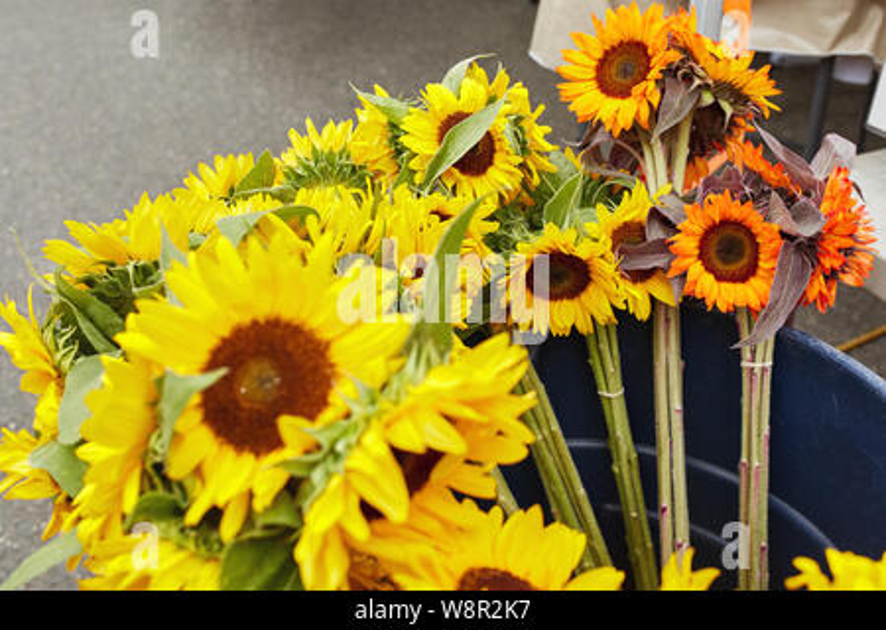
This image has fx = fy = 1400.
[request] Measure how far the spot at (749, 95) and the bundle of stems located at (670, 361) are from each other. (in millimetres) Roughly is fine.
[reply] 226 mm.
[request] Given 1000 mm, is the sunflower located at (256, 361) nearer the camera than that? True or false?
[reply] True.
[request] Give the depth of the green leaf located at (443, 280) relative to the camera. (in millimetres) Roughly is fine.
[reply] 865 mm.
[request] How far from the green leaf located at (443, 280) is the sunflower located at (256, 361) (millimetres)? Roughly is fine.
[reply] 131 mm.
[request] Who's closer to the camera, the bundle of stems located at (670, 361) or the brown flower center located at (264, 382)?
[reply] The brown flower center.
[request] Depth estimate for the spot at (601, 87), please. (in millimetres) Roughly is fine.
[reply] 1151 mm.
